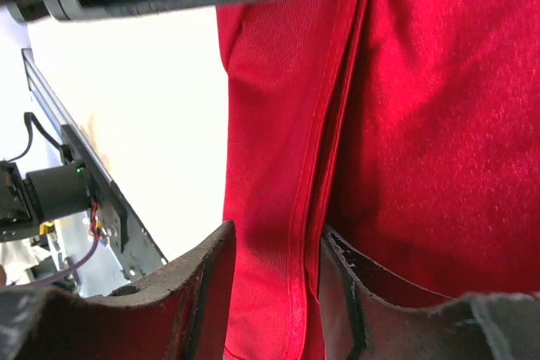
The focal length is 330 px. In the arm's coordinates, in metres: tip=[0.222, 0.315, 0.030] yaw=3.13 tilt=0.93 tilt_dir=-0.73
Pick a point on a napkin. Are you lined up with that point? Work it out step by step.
Napkin: pixel (452, 134)
Where the gripper would land if lowered straight down: (275, 226)
Error right in the image ≈ 0.065 m
Error up in the image ≈ 0.049 m
Image right, in the arm's axes = (cos(yaw), sin(yaw)) = (cos(3.13), sin(3.13)) = (-1.000, 0.012)
Image up, in the arm's axes = (-sin(yaw), cos(yaw)) = (-0.012, -1.000)
Move = error right × image right + error up × image up = 0.065 × (-1.000, 0.012) + 0.049 × (-0.012, -1.000) = (-0.066, -0.048) m
Target = tip + move = (0.222, 0.315) + (-0.066, -0.048) = (0.156, 0.267) m
Length of the move = √((-0.066)² + (-0.048)²) = 0.082 m
Lined up (within 0.02 m)? 0.082 ≥ 0.02, so no
